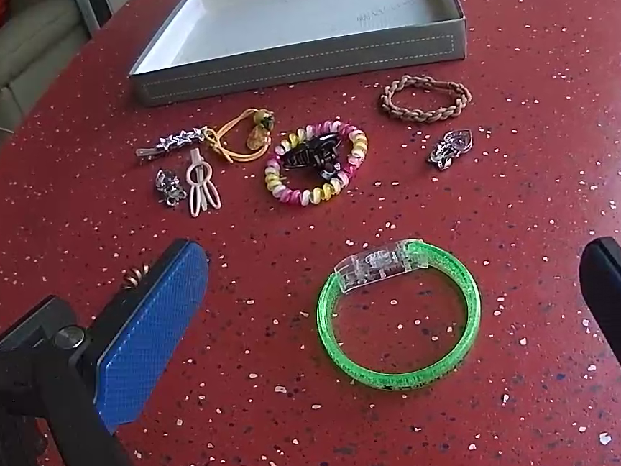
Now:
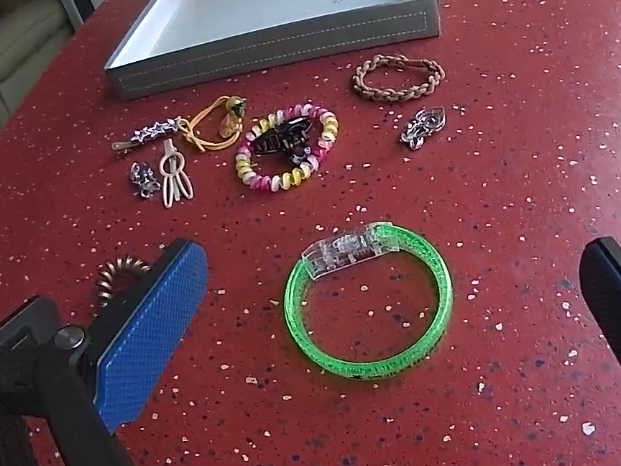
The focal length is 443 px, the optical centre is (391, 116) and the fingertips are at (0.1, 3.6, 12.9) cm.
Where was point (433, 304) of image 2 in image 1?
[461, 319]
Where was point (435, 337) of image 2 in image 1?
[464, 351]
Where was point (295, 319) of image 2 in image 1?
[327, 331]
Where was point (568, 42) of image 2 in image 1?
[589, 69]
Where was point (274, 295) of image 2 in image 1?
[304, 307]
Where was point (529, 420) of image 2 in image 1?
[550, 430]
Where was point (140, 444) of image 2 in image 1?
[162, 450]
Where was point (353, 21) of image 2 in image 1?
[382, 40]
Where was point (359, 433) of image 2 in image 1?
[386, 441]
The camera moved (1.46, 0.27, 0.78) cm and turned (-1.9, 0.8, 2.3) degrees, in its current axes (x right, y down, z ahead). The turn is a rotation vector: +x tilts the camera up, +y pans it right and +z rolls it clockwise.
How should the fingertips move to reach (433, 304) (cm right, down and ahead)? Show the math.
Match in image 1: (461, 319)
Lens distortion: too large to triangulate
Depth by eye ≈ 18.6 cm
Right of the camera ≈ 1.9 cm
Down from the camera ≈ 8.5 cm
From the fingertips = (right, down, depth) - fingertips = (1.9, 8.5, 18.6) - (0.1, 3.6, 12.9) = (1.8, 4.9, 5.7) cm
Would the fingertips close on that exact spot? no
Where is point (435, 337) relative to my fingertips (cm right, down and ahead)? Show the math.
Match in image 1: (464, 351)
Lens distortion: too large to triangulate
Depth by eye ≈ 16.2 cm
Right of the camera ≈ 1.8 cm
Down from the camera ≈ 8.9 cm
From the fingertips = (right, down, depth) - fingertips = (1.8, 8.9, 16.2) - (0.1, 3.6, 12.9) = (1.7, 5.3, 3.3) cm
Would the fingertips close on that exact spot? no
